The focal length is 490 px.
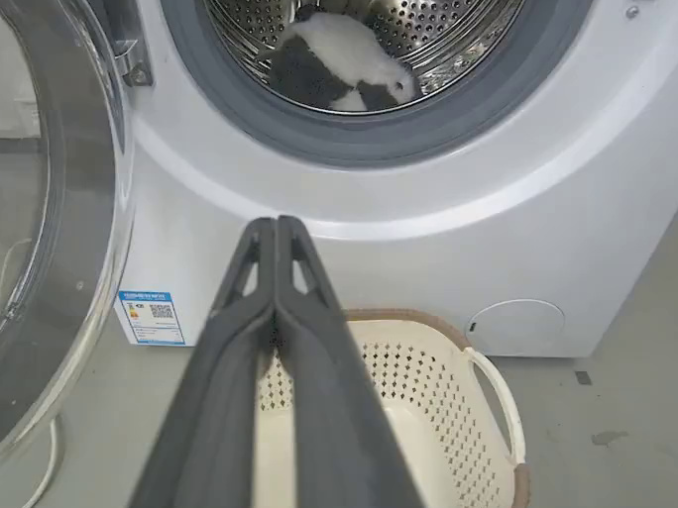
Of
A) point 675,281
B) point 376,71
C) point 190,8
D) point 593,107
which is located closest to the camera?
point 190,8

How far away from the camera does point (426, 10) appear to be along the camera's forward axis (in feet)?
2.27

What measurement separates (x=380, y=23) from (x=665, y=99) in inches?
16.82

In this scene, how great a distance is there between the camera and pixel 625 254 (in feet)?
1.75

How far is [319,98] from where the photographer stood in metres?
0.61

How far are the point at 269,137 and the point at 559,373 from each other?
50.0 centimetres

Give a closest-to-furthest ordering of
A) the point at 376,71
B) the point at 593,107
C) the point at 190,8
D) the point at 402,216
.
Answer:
the point at 190,8 < the point at 593,107 < the point at 402,216 < the point at 376,71

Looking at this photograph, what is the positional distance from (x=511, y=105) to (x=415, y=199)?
0.13m

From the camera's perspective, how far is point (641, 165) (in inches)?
17.83

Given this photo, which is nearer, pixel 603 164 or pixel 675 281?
pixel 603 164

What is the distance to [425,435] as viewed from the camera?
0.60 m

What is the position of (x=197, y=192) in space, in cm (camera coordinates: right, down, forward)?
(-14.2, -6.1, 47.1)

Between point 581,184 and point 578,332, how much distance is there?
0.23 meters

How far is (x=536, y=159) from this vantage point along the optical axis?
0.47m

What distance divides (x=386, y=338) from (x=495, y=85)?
0.29 meters

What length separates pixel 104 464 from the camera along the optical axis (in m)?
0.57

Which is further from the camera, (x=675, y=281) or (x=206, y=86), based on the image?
(x=675, y=281)

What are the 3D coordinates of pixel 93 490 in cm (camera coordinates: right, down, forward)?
(-28.1, 27.3, 54.9)

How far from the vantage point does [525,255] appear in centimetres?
53.3

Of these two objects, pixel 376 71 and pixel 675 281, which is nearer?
pixel 376 71

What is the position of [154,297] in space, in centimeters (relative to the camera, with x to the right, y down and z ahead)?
(-22.7, 5.5, 58.1)

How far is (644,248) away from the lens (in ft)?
1.72

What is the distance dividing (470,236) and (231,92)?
0.28 metres
